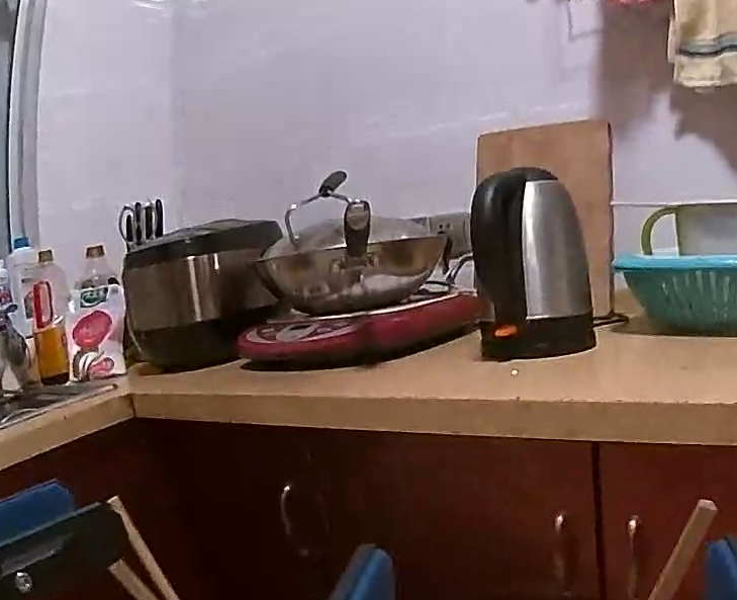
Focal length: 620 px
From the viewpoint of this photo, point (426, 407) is 59.7cm away.
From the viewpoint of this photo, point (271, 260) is 94.3cm away.
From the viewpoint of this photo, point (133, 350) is 119.3cm away.
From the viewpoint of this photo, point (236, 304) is 105.6cm away.
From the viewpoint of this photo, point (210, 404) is 79.8cm away.
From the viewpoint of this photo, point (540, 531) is 55.8cm away.
